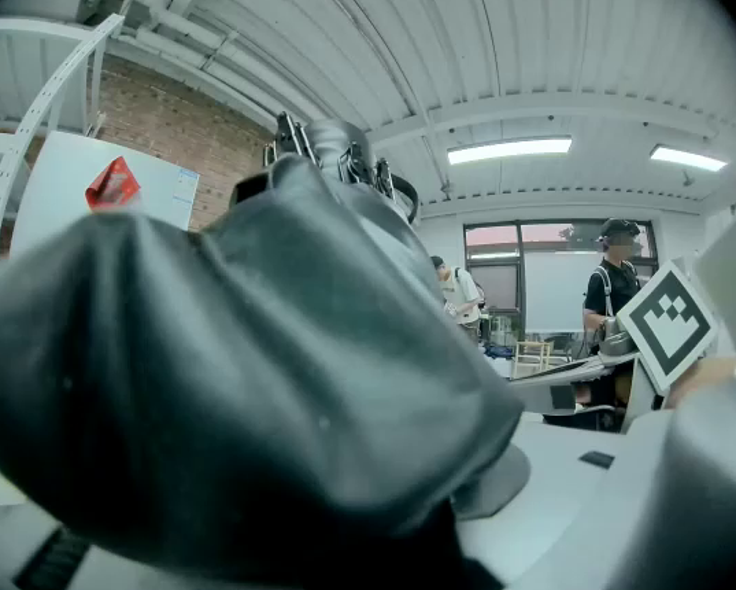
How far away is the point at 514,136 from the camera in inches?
64.24

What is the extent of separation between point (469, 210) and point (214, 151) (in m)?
3.321

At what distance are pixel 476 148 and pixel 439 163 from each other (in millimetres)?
837

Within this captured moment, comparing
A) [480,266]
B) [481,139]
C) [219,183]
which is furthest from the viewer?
[480,266]

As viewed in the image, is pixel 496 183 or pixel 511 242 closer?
pixel 496 183

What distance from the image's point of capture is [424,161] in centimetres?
226.2

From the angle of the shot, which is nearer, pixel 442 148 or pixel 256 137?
pixel 256 137

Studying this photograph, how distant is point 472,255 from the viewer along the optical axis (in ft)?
10.833

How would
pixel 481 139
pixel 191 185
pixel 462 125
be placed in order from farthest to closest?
pixel 481 139 → pixel 462 125 → pixel 191 185

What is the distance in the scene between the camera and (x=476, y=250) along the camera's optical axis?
10.748 ft

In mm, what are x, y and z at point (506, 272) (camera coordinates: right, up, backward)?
(2255, 377, -3080)

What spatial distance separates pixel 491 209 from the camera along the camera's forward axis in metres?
2.888

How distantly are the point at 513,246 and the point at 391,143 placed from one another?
8.409 feet

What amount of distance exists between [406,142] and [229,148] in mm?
1743

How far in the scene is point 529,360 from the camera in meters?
2.370

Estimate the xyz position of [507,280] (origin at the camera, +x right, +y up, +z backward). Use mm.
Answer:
(2272, 244, -3070)

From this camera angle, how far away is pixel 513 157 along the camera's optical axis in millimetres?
1966

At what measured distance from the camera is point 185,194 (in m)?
0.462

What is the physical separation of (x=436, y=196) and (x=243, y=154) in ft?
9.291

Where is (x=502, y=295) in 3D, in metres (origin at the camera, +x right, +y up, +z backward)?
(2.187, 0.001, -3.103)

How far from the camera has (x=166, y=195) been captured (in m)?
0.410

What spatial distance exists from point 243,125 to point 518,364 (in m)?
3.825

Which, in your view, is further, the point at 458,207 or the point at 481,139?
the point at 458,207
